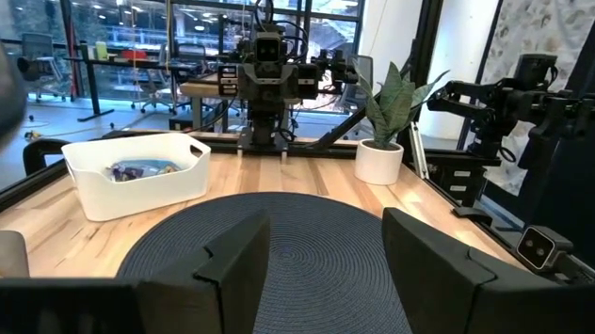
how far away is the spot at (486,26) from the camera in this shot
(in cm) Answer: Maybe 331.0 centimeters.
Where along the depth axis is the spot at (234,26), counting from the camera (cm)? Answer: Looks like 440.4 centimeters.
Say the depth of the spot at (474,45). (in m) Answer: Approximately 3.440 meters.
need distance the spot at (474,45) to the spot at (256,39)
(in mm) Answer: About 3744 millimeters.
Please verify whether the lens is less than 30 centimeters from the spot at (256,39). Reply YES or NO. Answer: NO
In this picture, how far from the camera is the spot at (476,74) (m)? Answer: Roughly 3.265 meters from the viewpoint.
